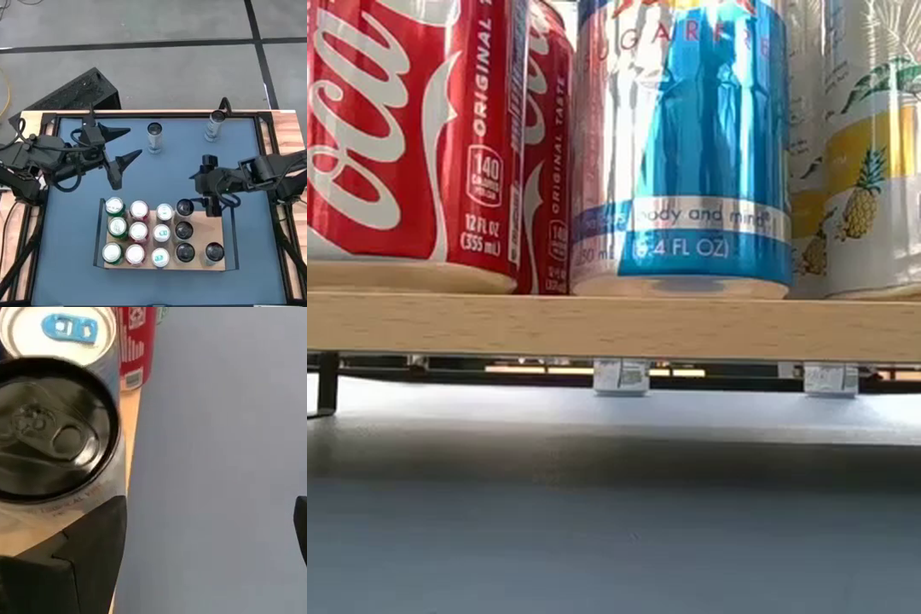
1. what in-plane offset gets the end effector aligned with the black-topped can near (31, 431) in the wrist cam view
left: 6 cm, then up: 3 cm
2. How far back from the lens is the black-topped can near (31, 431)?
10 cm
